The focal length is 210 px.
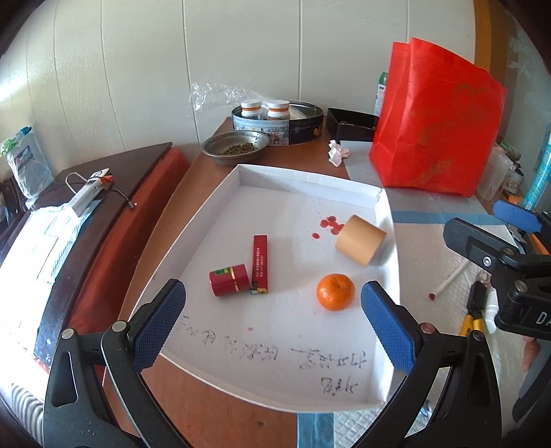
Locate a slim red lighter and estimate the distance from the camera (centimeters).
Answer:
(259,264), 24.4 centimeters

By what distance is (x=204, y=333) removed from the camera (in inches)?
7.66

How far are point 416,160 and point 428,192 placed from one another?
0.112 meters

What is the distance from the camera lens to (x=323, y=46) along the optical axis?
1.640 feet

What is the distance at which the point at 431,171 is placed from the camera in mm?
313

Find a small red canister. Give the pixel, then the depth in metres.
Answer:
(229, 284), 0.212 metres

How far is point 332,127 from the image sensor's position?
0.527 m

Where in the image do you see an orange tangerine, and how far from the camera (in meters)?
[335, 292], 0.198 meters

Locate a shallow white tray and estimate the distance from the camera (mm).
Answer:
(207, 210), 289 mm

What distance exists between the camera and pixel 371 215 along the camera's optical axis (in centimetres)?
31.7

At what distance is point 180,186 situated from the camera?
0.375 m

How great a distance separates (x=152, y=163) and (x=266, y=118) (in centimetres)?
42.4

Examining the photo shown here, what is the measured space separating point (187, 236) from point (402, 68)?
0.439m

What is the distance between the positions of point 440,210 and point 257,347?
1.340 ft

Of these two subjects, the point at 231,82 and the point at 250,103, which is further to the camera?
the point at 231,82

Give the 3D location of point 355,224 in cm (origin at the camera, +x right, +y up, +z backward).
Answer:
(9.7, 0.1, -23.7)

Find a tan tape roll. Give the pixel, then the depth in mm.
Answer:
(360, 240), 230 mm

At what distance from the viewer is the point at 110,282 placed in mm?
361

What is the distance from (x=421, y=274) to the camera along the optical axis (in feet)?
0.776

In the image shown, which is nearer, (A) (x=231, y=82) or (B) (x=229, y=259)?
(B) (x=229, y=259)

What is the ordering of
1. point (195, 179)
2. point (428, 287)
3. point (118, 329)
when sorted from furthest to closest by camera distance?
point (195, 179) → point (428, 287) → point (118, 329)

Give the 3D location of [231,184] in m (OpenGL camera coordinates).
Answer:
(-0.069, 0.069, -0.345)

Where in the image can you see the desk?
(214,410)
